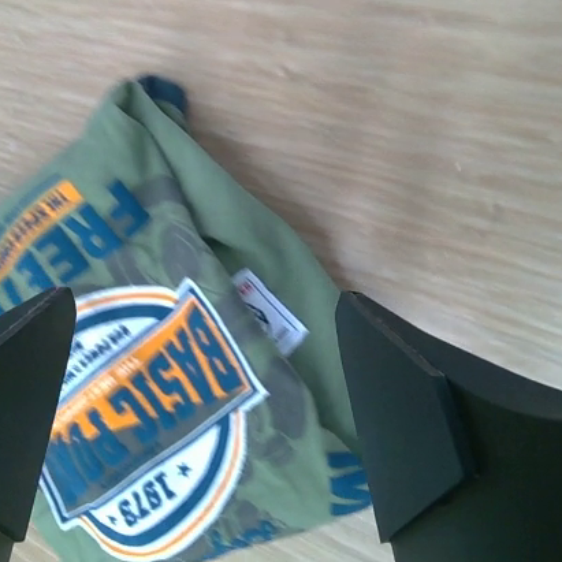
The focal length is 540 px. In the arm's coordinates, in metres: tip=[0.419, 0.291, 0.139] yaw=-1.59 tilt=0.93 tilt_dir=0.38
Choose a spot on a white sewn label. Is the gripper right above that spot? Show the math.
White sewn label: pixel (283, 327)
Where the gripper would land: (300, 272)
Error right in the picture ~ -0.009 m
Error up in the picture ~ -0.025 m
Picture right, in the arm's axes = (cos(yaw), sin(yaw)) = (cos(-1.59), sin(-1.59)) = (-0.019, -1.000)
Picture up, in the arm's axes = (-sin(yaw), cos(yaw)) = (1.000, -0.019)
Move = error right * picture right + error up * picture up = -0.009 * (-0.019, -1.000) + (-0.025) * (1.000, -0.019) = (-0.025, 0.009) m
Goal = tip + move = (0.419, 0.291) + (-0.025, 0.009) = (0.394, 0.300) m
Distance to move = sqrt((-0.025)**2 + 0.009**2) = 0.027 m
Lined up (within 0.02 m)? 0.027 >= 0.02, so no
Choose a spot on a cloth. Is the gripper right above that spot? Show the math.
Cloth: pixel (204, 442)
Where the gripper would land: (300, 272)
Error right in the picture ~ -0.043 m
Error up in the picture ~ -0.081 m
Picture right, in the arm's axes = (cos(yaw), sin(yaw)) = (cos(-1.59), sin(-1.59)) = (-0.019, -1.000)
Picture up, in the arm's axes = (-sin(yaw), cos(yaw)) = (1.000, -0.019)
Move = error right * picture right + error up * picture up = -0.043 * (-0.019, -1.000) + (-0.081) * (1.000, -0.019) = (-0.080, 0.045) m
Goal = tip + move = (0.419, 0.291) + (-0.080, 0.045) = (0.339, 0.336) m
Distance to move = sqrt((-0.080)**2 + 0.045**2) = 0.092 m
Lined up (within 0.02 m)? 0.092 >= 0.02, so no
